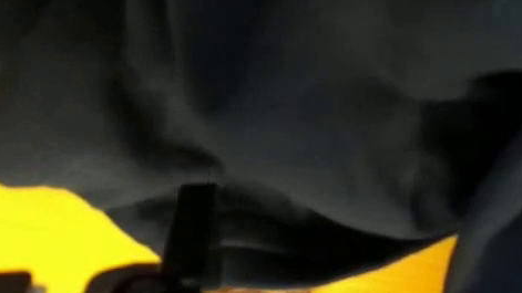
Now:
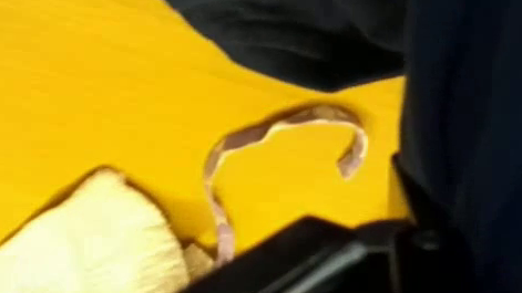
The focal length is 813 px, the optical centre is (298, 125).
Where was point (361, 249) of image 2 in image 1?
on the gripper
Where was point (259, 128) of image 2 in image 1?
out of view
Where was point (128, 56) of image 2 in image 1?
[35, 237]
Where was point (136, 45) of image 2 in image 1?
[46, 226]
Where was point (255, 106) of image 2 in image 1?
hidden
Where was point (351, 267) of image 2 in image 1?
on the gripper
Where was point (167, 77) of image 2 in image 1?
[84, 258]
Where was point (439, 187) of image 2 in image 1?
on the gripper
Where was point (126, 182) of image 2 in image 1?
out of view
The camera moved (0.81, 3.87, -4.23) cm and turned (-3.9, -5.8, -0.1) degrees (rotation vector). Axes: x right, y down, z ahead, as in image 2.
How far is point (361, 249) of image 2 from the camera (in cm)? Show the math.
Same point in image 1: it moves with the camera, so can't triangulate
Depth ≈ 12.1 cm
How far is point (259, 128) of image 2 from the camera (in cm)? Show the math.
Same point in image 1: out of view, so can't triangulate
Depth ≈ 30.7 cm
